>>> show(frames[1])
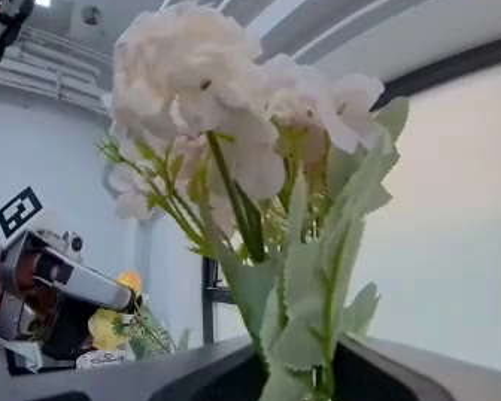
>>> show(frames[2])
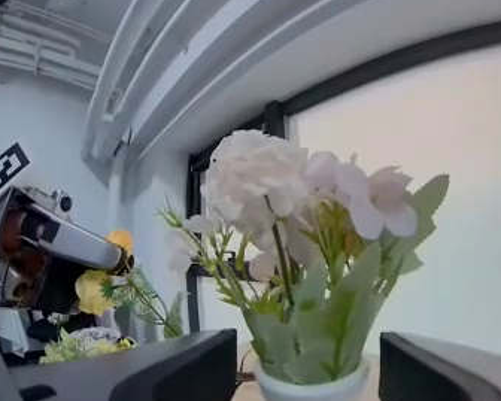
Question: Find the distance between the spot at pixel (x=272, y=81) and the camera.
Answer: 93.7 cm

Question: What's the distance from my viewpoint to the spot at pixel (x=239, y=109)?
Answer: 115.9 cm

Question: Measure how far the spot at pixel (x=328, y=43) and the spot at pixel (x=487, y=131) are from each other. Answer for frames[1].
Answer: 61.0 cm

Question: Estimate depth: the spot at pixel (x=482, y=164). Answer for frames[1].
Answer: 47.3 cm

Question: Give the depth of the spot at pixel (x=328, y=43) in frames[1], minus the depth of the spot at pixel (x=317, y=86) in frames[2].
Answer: -24.7 cm

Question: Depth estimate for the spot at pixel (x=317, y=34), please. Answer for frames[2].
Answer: 67.0 cm

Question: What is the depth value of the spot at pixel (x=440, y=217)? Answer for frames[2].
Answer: 55.4 cm

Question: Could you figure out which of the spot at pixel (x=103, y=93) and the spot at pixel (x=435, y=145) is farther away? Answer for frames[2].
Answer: the spot at pixel (x=103, y=93)

